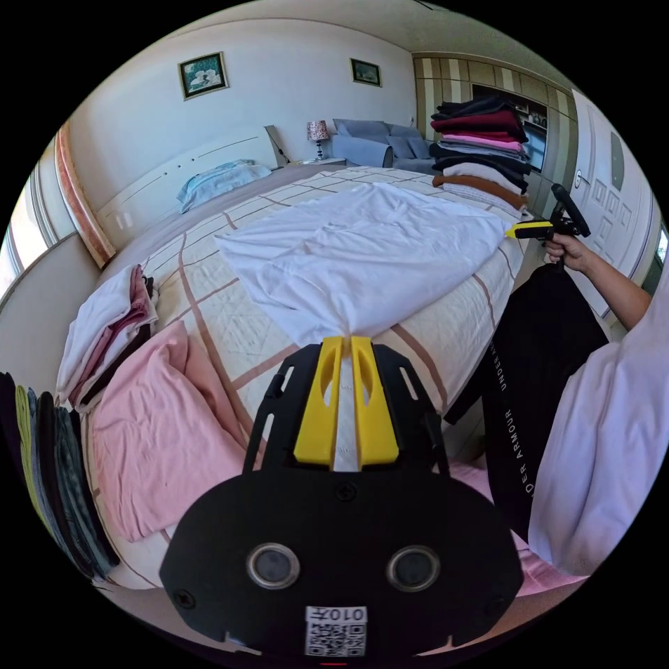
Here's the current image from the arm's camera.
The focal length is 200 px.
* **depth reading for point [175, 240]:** 64.9 centimetres
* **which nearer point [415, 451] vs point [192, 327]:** point [415, 451]
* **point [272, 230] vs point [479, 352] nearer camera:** point [479, 352]
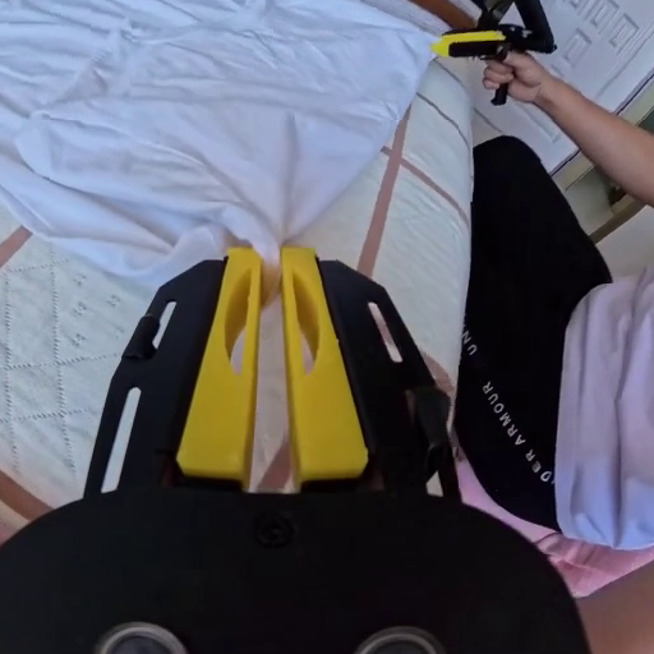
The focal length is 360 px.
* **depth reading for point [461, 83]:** 58.0 centimetres
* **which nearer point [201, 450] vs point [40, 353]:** point [201, 450]
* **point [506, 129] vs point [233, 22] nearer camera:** point [233, 22]
